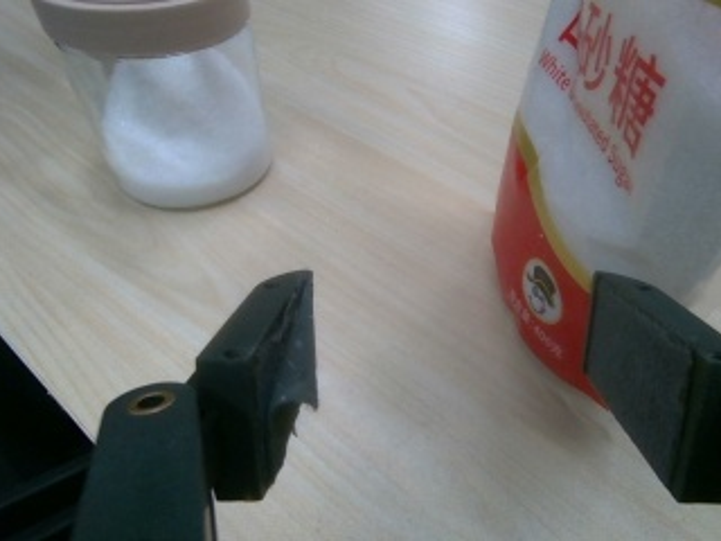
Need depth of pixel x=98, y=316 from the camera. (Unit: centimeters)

Pixel x=98, y=316 sits about 20.7 centimeters away.

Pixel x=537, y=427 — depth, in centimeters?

Approximately 16.9 centimeters.

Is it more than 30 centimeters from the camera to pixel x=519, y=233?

No.

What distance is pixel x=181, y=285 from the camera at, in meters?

Somewhere near 0.217 meters.

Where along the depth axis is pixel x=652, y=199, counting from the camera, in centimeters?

Roughly 10.9 centimeters from the viewpoint.

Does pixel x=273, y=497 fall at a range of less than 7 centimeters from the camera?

No.

